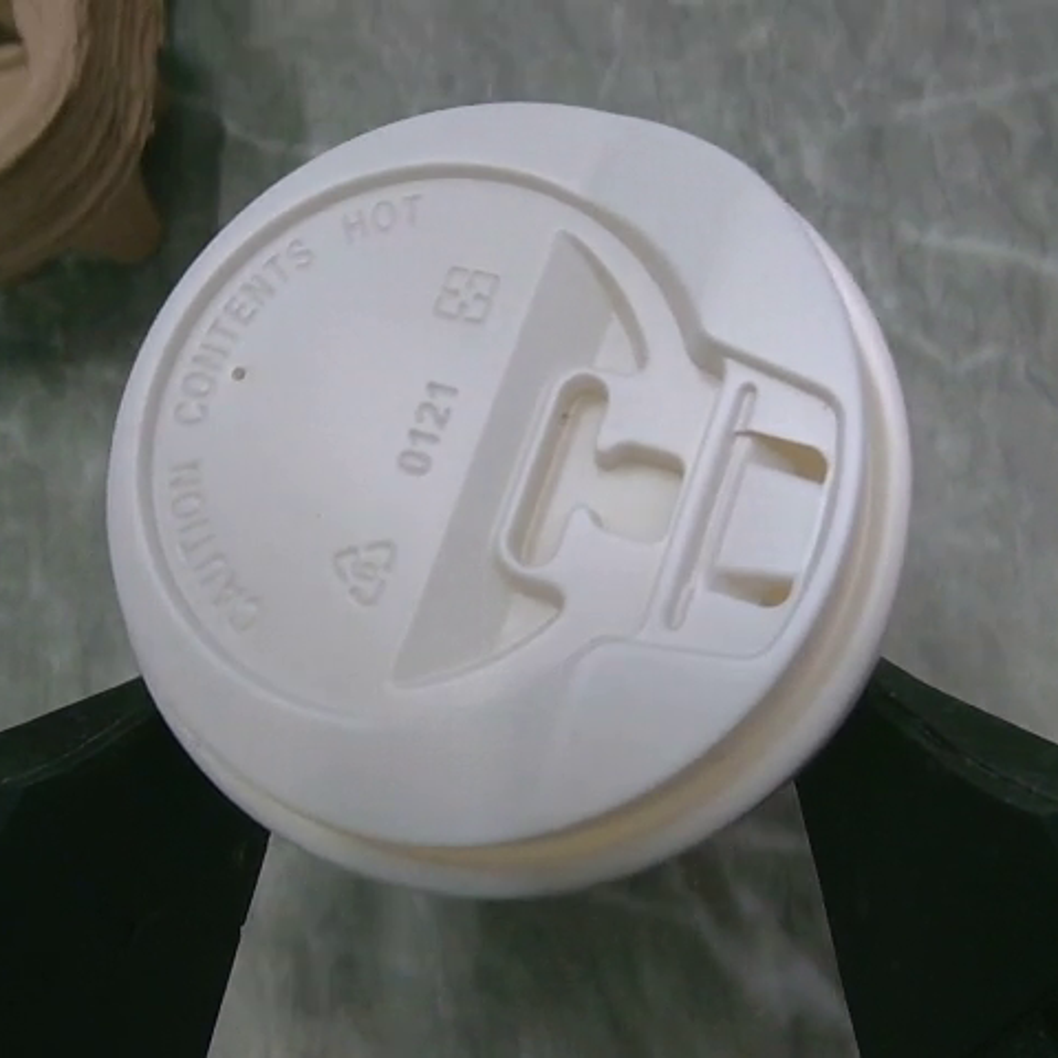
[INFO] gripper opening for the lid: 77 mm.
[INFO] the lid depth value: 86 mm.
